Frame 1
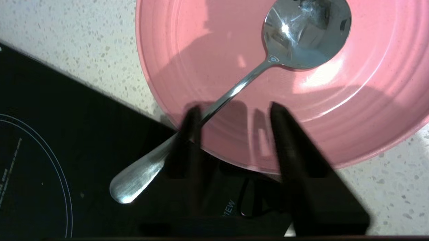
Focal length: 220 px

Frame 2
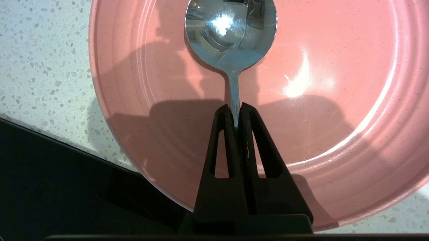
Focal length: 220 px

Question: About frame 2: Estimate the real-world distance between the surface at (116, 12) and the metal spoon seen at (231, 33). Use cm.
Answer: approx 6.7 cm

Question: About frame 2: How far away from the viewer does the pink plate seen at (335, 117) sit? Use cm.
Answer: Roughly 12.7 cm from the viewpoint.

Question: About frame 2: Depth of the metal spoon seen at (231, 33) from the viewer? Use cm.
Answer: About 12.6 cm.

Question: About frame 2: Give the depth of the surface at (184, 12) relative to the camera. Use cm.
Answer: Somewhere near 13.1 cm.

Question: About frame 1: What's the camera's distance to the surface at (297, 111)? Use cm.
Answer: Roughly 15.4 cm from the viewpoint.

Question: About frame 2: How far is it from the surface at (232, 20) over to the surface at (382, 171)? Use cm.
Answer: I get 11.6 cm.

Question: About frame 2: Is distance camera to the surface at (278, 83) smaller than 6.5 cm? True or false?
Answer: False.

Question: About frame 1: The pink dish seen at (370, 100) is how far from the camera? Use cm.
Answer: Around 13.8 cm.

